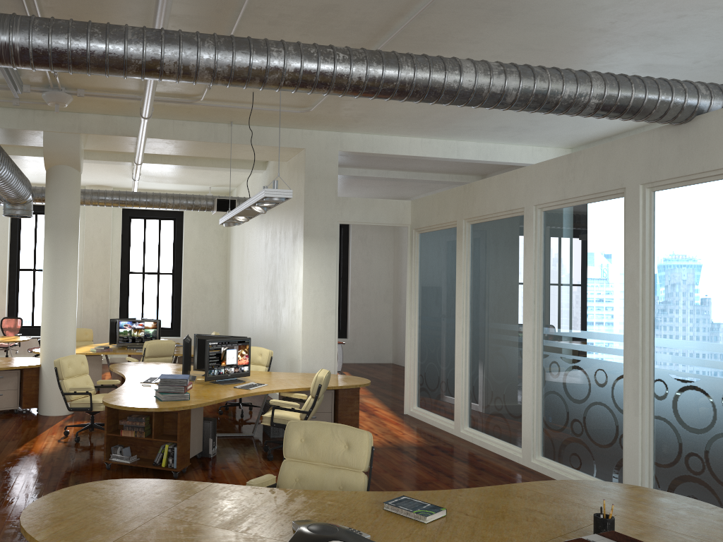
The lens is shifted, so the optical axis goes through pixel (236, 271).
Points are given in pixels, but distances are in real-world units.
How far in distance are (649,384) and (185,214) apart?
12136 mm

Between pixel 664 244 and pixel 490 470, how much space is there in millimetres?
2956

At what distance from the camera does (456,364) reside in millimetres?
8568

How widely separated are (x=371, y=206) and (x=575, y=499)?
22.0ft

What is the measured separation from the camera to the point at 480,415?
8106 millimetres

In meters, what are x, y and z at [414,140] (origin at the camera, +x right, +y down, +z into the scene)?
(2.86, -2.11, 10.08)

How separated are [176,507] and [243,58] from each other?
9.61 ft

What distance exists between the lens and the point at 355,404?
26.4 feet

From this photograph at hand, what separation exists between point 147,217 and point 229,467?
10.6 m

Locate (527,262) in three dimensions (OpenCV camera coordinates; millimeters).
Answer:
(3319, -92, 7132)

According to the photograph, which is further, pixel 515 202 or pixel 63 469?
pixel 515 202

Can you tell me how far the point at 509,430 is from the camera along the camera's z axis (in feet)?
24.6

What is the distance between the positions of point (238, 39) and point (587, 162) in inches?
158

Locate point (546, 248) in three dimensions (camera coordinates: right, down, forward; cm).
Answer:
(344, -25, 695)

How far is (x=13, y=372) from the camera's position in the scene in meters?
9.29

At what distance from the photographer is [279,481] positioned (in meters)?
4.27

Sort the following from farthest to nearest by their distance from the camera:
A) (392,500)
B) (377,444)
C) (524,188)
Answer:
(377,444) > (524,188) > (392,500)

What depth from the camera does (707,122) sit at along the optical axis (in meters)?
4.99

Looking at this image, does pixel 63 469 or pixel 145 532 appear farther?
pixel 63 469

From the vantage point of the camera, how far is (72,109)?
353 inches

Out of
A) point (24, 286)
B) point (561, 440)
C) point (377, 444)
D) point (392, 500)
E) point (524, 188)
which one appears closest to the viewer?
point (392, 500)

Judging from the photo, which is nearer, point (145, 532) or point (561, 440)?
point (145, 532)

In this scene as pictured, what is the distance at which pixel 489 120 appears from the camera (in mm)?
9005
